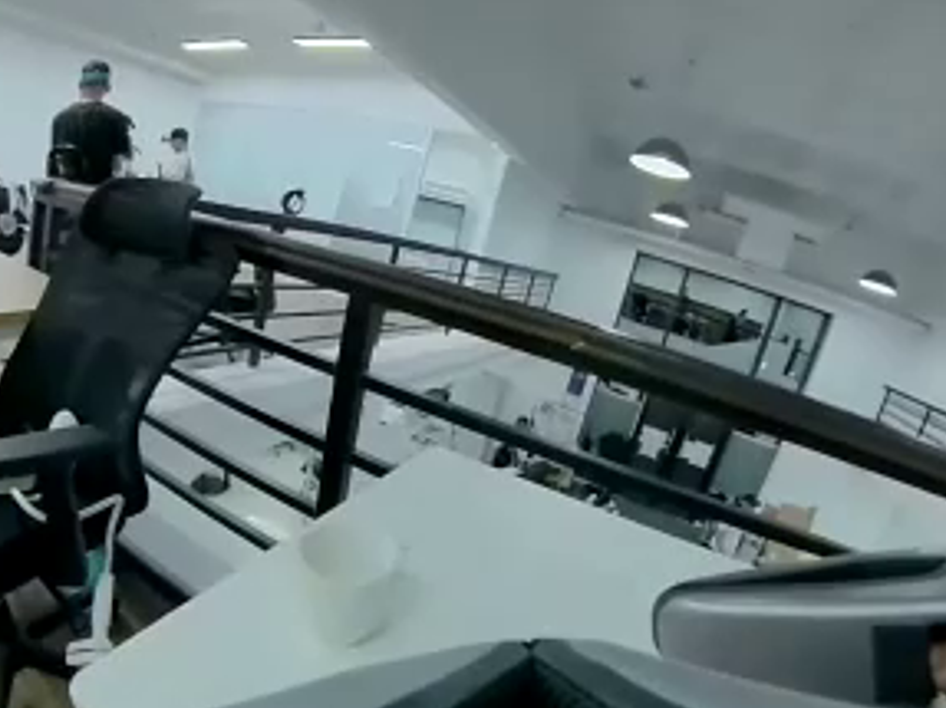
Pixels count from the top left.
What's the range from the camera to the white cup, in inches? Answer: ~14.5 inches
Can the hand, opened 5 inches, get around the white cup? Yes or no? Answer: yes
